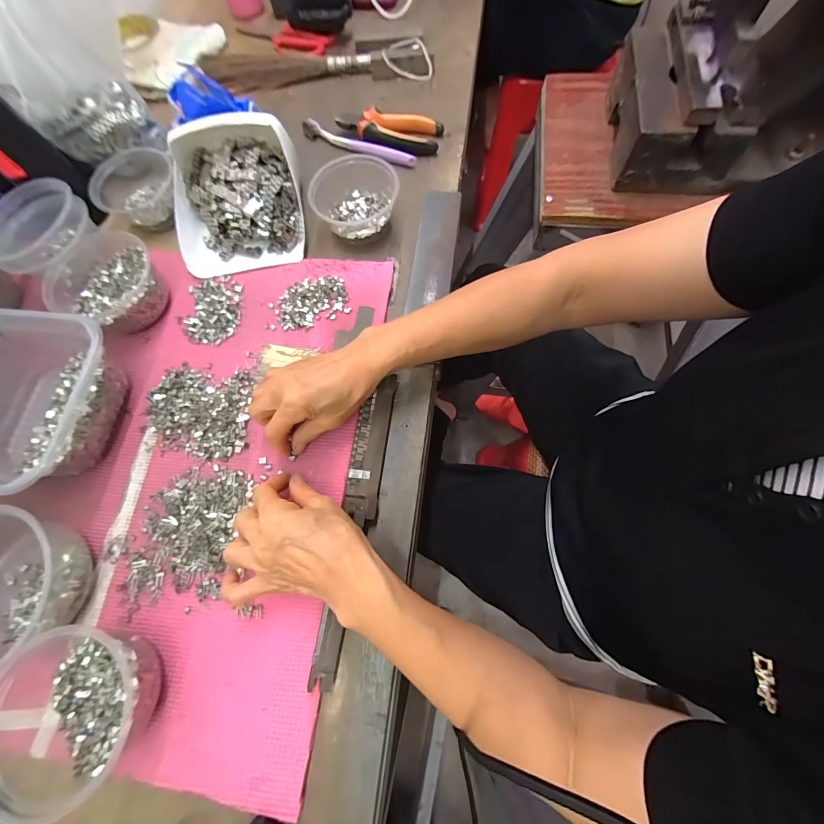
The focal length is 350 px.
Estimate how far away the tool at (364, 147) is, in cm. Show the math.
Opposite edges: (302, 126), (414, 166)
True size parallel to the image plane ≈ 16.8 cm
Size in the image = √((414 - 302)² + (166 - 126)²) = 119 px
Distance from the camera = focal length · true size / size in the image = 350 · 16.8 / 119 = 49.4 cm
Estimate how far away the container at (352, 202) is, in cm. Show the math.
Opposite edges: (306, 194), (398, 194)
True size parallel to the image plane ≈ 11.7 cm
Size in the image = 398 - 306 = 92 px
Distance from the camera = focal length · true size / size in the image = 350 · 11.7 / 92 = 44.5 cm
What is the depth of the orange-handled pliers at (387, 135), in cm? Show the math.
Opposite edges: (335, 117), (438, 149)
True size parallel to the image plane ≈ 15.1 cm
Size in the image = √((438 - 335)² + (149 - 117)²) = 108 px
Distance from the camera = focal length · true size / size in the image = 350 · 15.1 / 108 = 48.9 cm
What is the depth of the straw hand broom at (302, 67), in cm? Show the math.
Opposite edges: (205, 73), (432, 58)
True size parallel to the image plane ≈ 35.6 cm
Size in the image = √((432 - 205)² + (73 - 58)²) = 227 px
Distance from the camera = focal length · true size / size in the image = 350 · 35.6 / 227 = 54.9 cm
